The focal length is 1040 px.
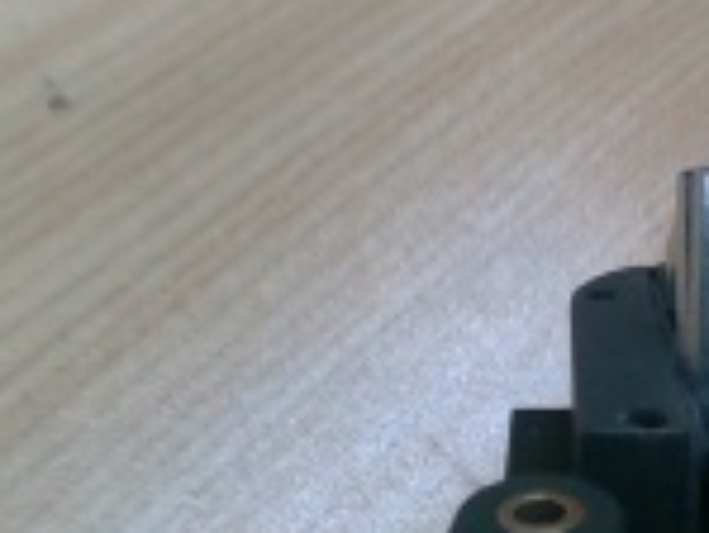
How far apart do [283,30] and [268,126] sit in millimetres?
16

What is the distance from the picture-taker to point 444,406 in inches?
5.06

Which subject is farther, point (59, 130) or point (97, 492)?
point (59, 130)

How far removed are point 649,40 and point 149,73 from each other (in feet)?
0.233

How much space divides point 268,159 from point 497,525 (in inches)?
3.23

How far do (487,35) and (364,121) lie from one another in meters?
0.024

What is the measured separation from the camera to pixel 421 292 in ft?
0.447

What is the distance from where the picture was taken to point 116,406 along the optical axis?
0.131 m

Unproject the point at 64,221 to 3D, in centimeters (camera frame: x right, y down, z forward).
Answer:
(-3.5, -0.5, 14.3)

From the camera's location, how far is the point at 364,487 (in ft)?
0.408

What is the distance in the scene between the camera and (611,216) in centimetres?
14.0

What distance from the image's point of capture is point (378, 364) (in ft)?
0.432

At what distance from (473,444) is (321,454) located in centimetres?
1.8

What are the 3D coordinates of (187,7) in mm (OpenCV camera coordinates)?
(-22, -36, 159)

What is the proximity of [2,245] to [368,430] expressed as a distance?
5.1 cm

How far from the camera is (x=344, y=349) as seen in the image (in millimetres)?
133

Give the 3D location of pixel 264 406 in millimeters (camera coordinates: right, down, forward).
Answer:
(-10, 17, 130)

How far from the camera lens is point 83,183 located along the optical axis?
14.6cm

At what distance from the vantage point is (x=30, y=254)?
0.463ft
